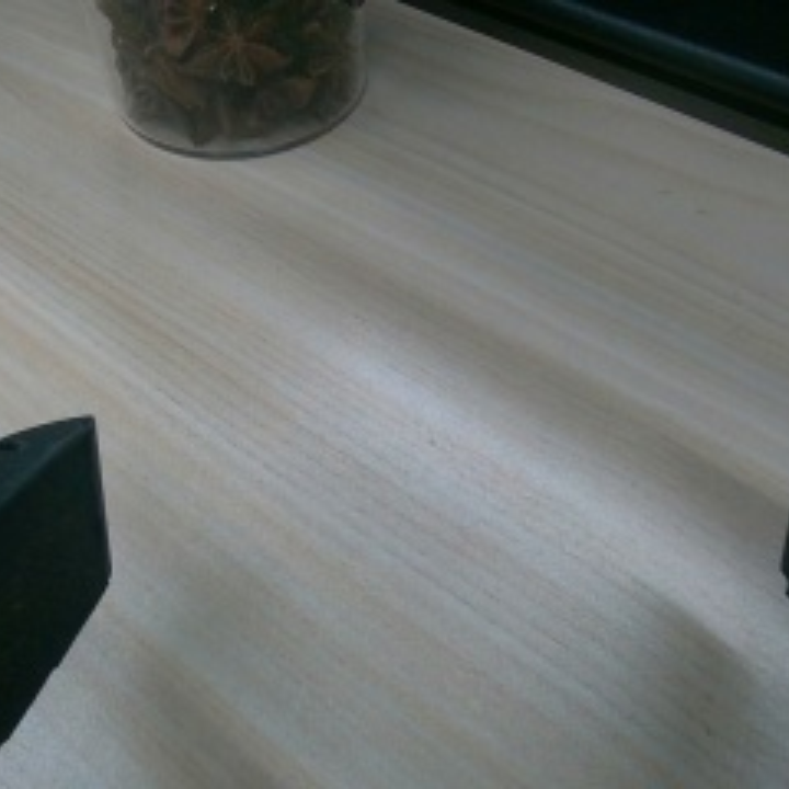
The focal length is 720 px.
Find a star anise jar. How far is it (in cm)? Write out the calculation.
Location: (238, 73)
Opposite edges: (113, 78), (363, 78)
Span in pixels = 363 - 113 = 250 px
Physical span: about 5.8 cm
Depth = focal length * physical span / span in pixels = 720 * 5.8 / 250 = 16.7 cm
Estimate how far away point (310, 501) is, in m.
0.118
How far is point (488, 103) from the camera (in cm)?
17.9
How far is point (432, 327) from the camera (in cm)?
13.8
